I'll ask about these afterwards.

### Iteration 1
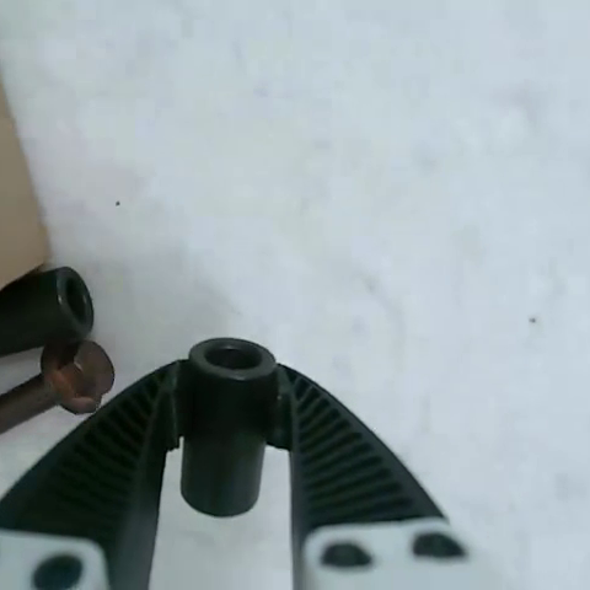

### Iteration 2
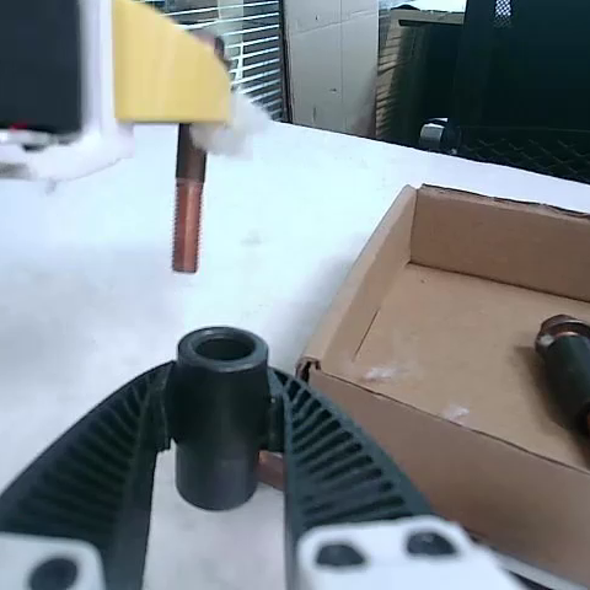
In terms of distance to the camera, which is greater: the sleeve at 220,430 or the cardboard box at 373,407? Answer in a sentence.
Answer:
It would be the cardboard box.

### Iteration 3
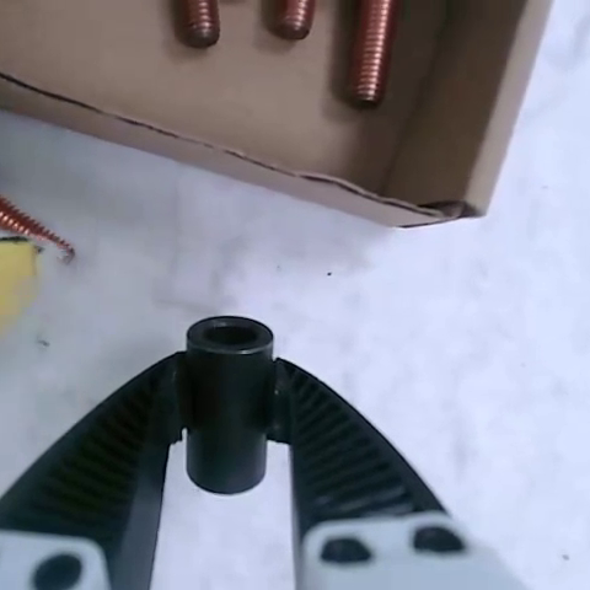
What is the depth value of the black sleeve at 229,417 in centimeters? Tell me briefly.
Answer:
12.1 cm.
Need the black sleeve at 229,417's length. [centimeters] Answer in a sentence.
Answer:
I'd say 4.0 cm.
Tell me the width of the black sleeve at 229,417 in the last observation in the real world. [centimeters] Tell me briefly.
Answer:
Close to 1.9 cm.
